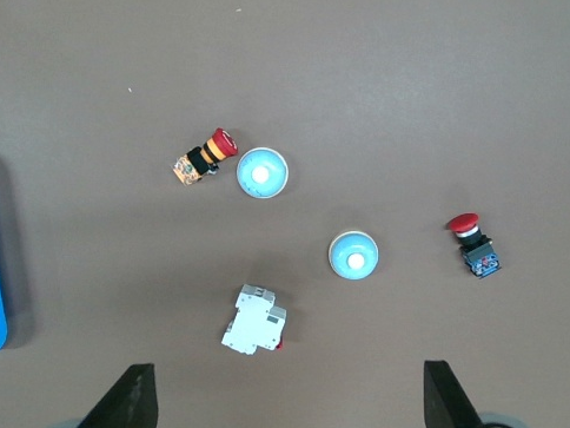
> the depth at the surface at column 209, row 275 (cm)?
Estimated at 60.9 cm.
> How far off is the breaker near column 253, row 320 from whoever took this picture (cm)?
I'd estimate 57.9 cm.
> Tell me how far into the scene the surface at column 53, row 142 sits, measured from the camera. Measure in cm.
59.3 cm, roughly.
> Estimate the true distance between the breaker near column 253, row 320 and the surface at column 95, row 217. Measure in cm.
Around 24.3 cm.
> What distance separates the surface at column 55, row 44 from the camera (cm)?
About 57.3 cm from the camera.
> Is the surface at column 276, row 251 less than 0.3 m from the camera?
no
